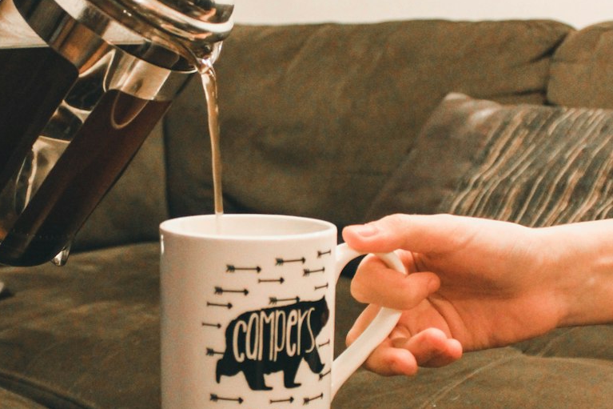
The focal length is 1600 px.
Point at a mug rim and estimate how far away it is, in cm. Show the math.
Pixel: (243, 236)
Edges: (161, 226), (336, 226)
Size in the image = 336 - 161 = 175 px
Actual size ≈ 8.8 cm
Depth = focal length × actual size / size in the image = 1600 × 8.8 / 175 = 80.5 cm
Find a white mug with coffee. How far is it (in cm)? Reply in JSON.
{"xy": [253, 334], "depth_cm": 75.9}
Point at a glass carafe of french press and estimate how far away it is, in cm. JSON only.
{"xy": [63, 70], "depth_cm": 81.1}
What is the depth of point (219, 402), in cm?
77.3
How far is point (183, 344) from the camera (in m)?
0.777
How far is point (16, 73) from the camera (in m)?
0.824
